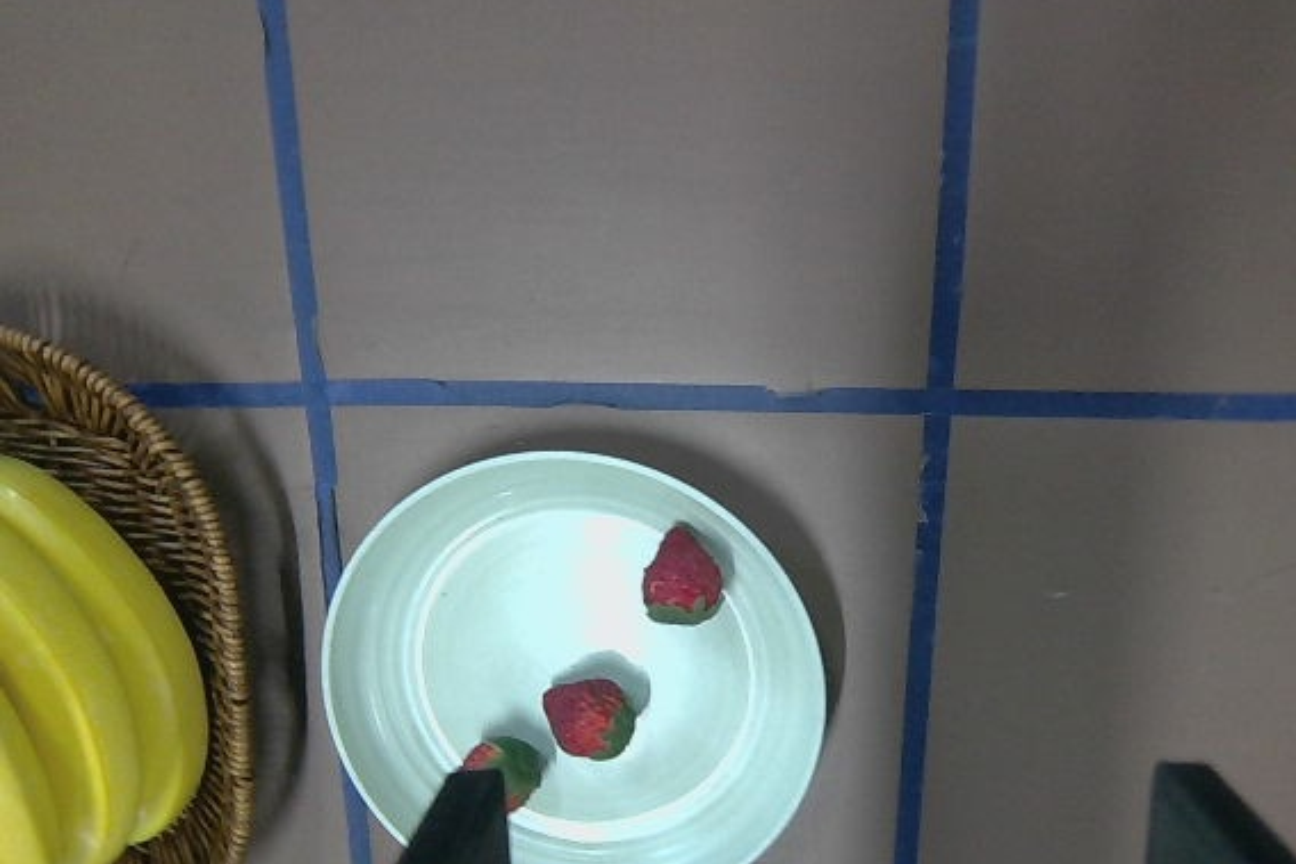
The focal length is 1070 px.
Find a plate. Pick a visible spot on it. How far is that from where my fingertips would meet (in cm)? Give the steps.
Where the fingertips would meet: pixel (824, 794), depth: about 15.9 cm
Plate: pixel (489, 593), depth: about 41.7 cm
Ahead = object depth - fingertip depth = 41.7 - 15.9 = 25.8 cm
Right of the fingertips: about -11.2 cm
Down from the fingertips: about -1.6 cm
Straight-line distance = sqrt(ahead^2 + right^2 + down^2) = sqrt(25.8^2 + (-11.2)^2 + (-1.6)^2) = 28.2 cm
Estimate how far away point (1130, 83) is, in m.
0.351
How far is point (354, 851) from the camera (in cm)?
46.9
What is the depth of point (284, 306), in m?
0.401
